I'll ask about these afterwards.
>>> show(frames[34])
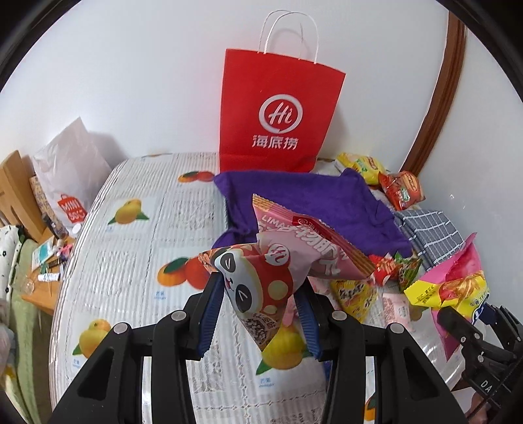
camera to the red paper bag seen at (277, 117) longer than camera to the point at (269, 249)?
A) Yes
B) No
A
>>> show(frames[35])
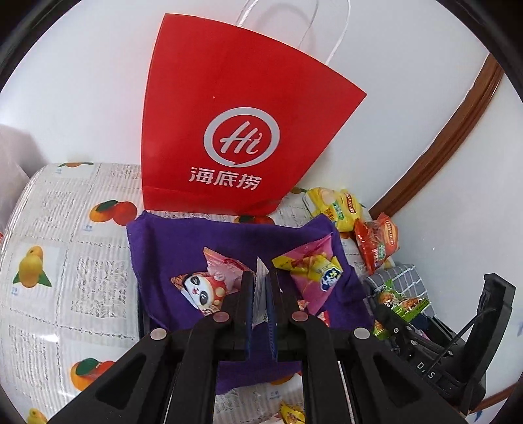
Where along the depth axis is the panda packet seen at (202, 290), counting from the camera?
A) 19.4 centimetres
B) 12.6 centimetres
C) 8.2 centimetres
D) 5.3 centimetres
A
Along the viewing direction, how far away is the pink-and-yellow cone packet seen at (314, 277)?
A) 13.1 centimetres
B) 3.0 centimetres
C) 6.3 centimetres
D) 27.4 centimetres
D
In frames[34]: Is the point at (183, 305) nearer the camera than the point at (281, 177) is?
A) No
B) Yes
B
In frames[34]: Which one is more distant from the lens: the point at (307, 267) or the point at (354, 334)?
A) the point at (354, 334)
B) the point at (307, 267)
B
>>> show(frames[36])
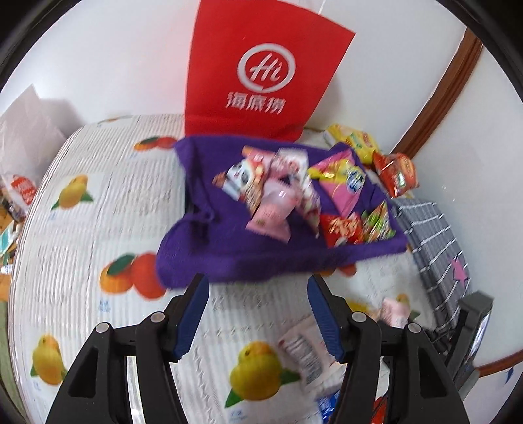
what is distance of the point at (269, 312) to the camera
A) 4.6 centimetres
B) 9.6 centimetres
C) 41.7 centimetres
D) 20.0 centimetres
D
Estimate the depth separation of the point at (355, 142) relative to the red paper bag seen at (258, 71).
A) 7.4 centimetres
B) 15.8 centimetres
B
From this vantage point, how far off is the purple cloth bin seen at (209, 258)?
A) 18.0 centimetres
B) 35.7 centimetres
A
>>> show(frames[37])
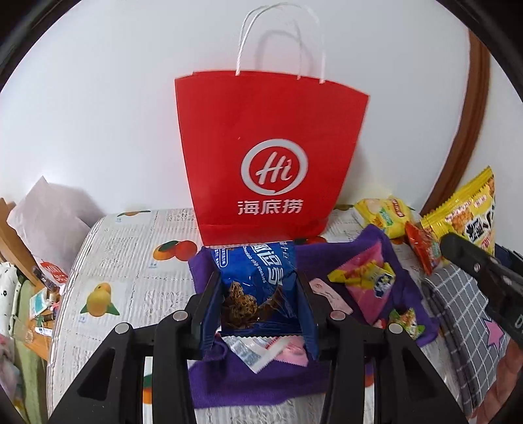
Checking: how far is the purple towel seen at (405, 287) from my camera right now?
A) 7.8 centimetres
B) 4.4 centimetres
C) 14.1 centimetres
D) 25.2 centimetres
D
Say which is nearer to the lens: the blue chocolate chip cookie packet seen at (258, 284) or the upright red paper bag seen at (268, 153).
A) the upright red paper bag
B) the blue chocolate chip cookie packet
B
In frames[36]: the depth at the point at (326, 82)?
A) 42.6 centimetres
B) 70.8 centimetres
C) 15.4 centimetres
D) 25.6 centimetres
D
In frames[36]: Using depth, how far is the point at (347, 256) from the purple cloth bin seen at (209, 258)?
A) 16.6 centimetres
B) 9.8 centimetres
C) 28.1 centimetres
A
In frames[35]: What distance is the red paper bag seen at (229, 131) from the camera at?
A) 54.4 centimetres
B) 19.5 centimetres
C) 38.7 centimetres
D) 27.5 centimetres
B
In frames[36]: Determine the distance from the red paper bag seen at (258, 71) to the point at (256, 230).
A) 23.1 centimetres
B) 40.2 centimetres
A
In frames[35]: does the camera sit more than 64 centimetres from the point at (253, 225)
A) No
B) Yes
A
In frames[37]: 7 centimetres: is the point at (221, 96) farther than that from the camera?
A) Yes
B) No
A
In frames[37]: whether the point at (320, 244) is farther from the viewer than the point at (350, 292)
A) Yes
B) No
A
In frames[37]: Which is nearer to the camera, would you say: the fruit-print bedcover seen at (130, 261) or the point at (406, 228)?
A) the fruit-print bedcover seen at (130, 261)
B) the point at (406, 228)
A
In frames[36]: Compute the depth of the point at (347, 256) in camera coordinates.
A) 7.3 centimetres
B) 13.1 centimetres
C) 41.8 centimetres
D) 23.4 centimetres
D
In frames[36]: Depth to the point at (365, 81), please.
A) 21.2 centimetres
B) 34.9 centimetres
B
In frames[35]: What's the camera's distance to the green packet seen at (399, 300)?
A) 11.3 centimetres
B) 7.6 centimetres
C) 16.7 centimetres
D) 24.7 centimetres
C
